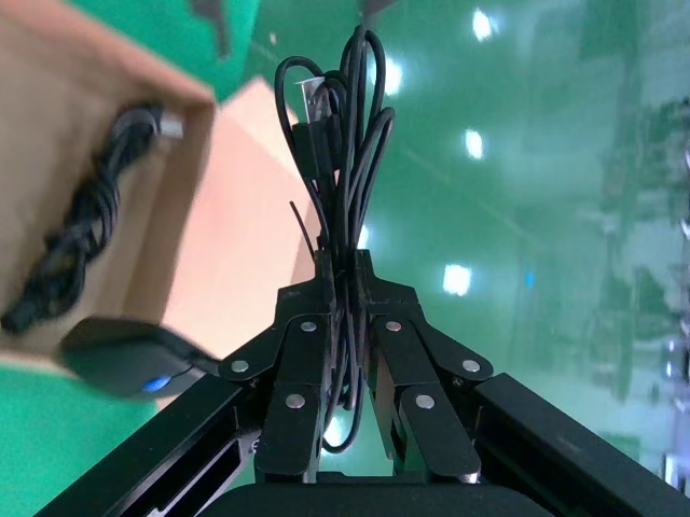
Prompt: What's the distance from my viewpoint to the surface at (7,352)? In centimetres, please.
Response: 31.1 cm.

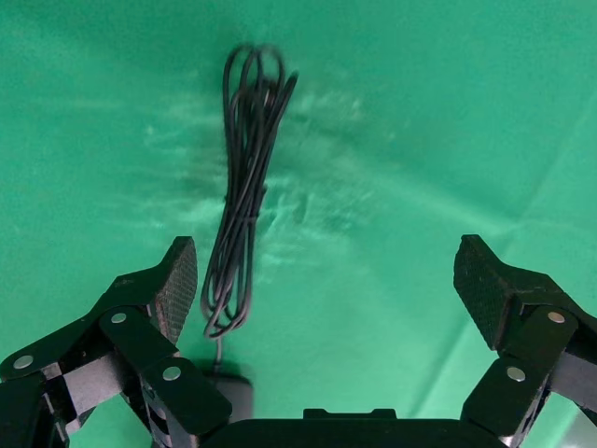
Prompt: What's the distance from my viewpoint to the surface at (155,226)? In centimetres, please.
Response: 20.9 cm.

